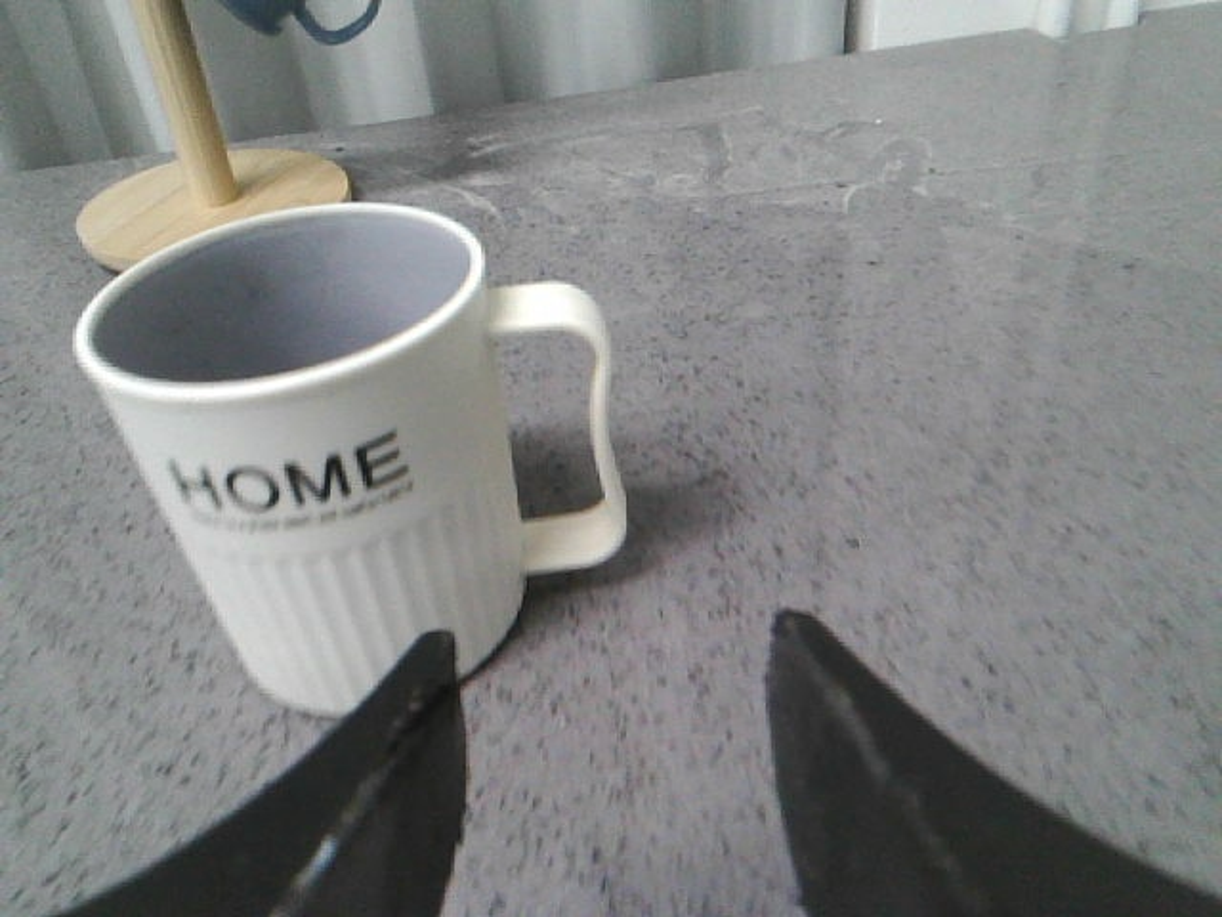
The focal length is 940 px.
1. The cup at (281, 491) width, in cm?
about 10.3 cm
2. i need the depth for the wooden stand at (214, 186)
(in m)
about 0.447 m
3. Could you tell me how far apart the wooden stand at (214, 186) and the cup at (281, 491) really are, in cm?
about 31.8 cm
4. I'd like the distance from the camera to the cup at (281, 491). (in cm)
about 18.2 cm
